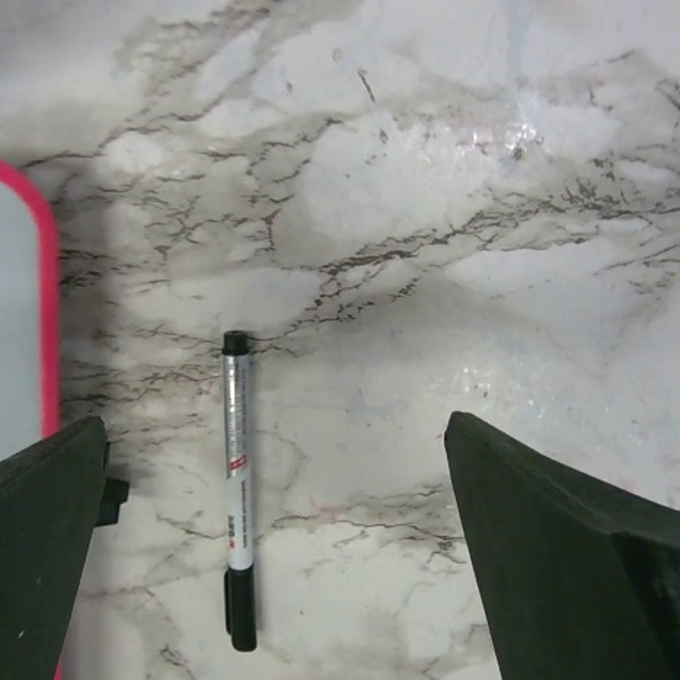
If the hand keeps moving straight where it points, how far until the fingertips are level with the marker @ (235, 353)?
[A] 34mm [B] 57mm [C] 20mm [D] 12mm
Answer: [B] 57mm
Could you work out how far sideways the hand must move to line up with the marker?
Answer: 18mm left
